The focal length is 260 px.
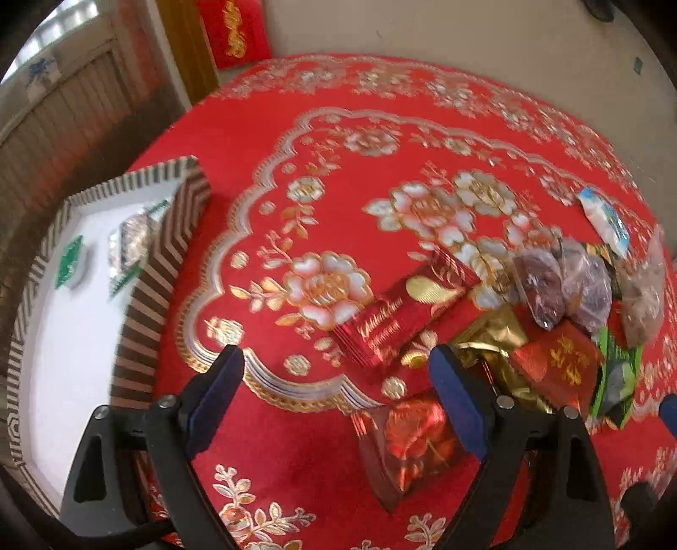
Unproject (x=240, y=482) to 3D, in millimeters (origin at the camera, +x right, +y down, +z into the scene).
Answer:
(-49, 104, 96)

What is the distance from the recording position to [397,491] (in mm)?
89

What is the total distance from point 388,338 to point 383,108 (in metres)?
0.26

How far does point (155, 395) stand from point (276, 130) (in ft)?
0.82

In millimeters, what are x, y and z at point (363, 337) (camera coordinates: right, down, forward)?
(13, 28, 122)

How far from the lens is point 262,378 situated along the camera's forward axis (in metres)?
0.12

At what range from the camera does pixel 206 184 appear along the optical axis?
177mm

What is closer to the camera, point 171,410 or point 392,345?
point 171,410

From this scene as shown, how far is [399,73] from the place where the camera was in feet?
1.02

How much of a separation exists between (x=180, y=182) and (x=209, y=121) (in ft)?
0.63

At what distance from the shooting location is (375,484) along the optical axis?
0.309 ft

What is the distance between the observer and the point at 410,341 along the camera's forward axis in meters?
0.13

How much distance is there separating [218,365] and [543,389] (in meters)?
0.14

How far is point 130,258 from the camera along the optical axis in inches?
5.36

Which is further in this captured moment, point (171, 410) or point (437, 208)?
point (437, 208)

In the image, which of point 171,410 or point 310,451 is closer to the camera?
point 171,410

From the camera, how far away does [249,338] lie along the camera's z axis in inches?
5.25

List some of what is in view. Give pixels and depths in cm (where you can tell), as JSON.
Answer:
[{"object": "small red foil packet", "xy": [406, 444]}, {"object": "long red packet", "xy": [406, 309], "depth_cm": 12.6}, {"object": "striped box", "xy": [169, 254], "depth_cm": 14.1}, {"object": "red flowered tablecloth", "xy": [262, 140], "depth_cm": 22.2}]
